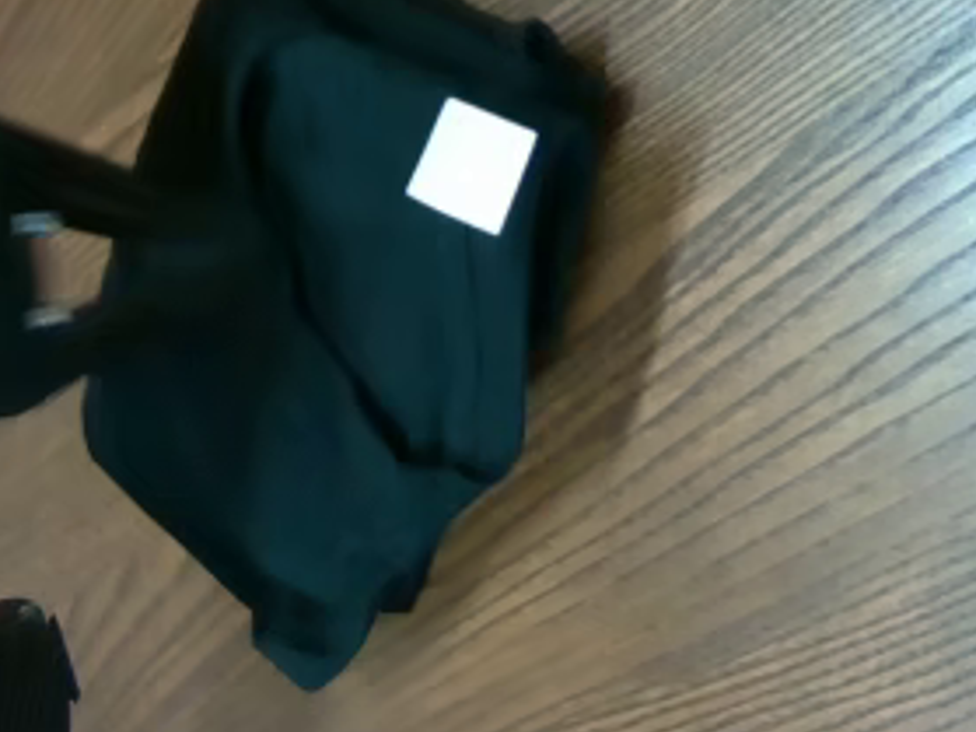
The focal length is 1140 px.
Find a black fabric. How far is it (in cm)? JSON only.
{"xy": [306, 425], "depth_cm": 37.6}
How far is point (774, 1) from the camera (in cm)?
30.6
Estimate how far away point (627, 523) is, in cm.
34.0
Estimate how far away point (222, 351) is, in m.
0.39
